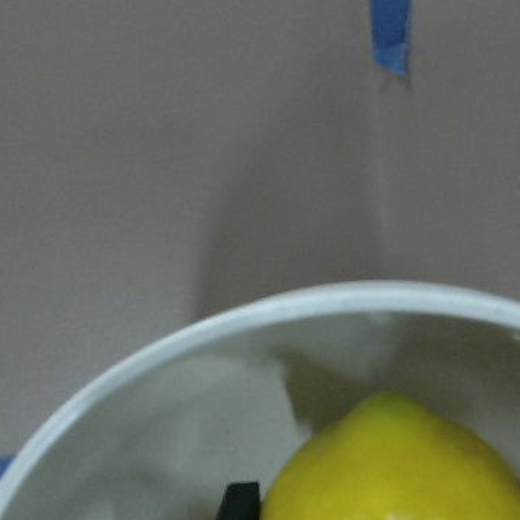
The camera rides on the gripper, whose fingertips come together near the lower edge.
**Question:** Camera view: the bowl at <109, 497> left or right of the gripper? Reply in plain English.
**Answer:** Relative to the end effector, the bowl at <109, 497> falls on the left.

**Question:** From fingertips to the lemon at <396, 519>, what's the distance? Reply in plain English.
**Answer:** Straight-line range from the fingertips to the lemon at <396, 519>: 36 millimetres.

